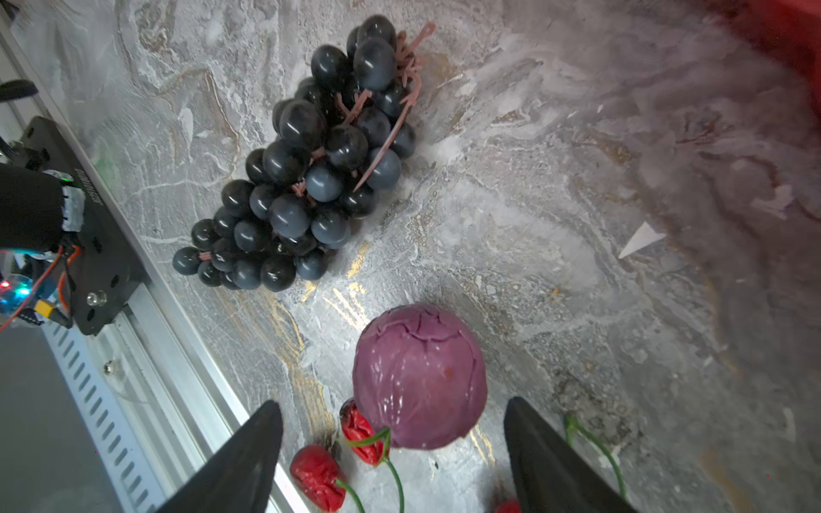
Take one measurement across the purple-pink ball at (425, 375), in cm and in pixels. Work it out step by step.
Real size ≈ 5.4 cm
Edge pixels: (353, 383), (485, 370)
Size in the image = sqrt((485 - 353)^2 + (383 - 370)^2) = 133 px
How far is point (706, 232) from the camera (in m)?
0.124
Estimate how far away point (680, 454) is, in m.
0.122
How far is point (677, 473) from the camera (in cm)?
12.2
